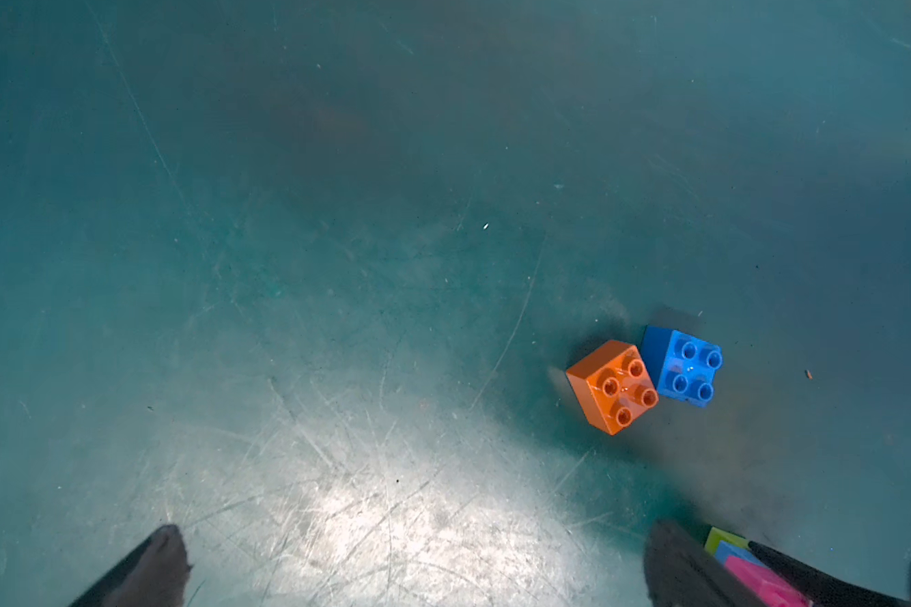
fingers to the orange brick forward along the gripper's axis: 10.8 centimeters
left or right from the jaws to the orange brick: right
